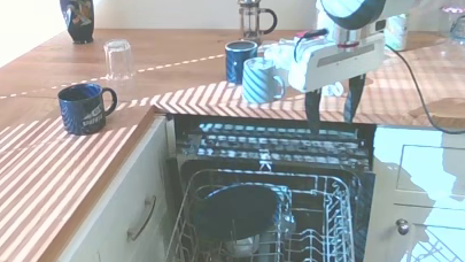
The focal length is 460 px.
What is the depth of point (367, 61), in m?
0.801
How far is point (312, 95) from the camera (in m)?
0.770
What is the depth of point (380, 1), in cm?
56.9
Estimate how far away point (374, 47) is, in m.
0.800
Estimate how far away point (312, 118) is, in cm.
79.8
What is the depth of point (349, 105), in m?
0.840
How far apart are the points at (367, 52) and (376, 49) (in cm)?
2.0
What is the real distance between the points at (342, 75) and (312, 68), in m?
0.077
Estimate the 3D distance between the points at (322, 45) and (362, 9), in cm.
15.4
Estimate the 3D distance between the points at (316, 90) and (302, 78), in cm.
5.2
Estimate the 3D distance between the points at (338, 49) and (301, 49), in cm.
6.8
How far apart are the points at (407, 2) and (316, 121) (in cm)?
25.7
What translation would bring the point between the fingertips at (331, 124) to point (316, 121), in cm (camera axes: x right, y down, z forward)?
-4.0, -0.9, -4.3
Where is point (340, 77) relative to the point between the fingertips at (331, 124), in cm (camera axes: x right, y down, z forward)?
-0.4, -8.5, -5.9
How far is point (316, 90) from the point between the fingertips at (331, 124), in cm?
10.5
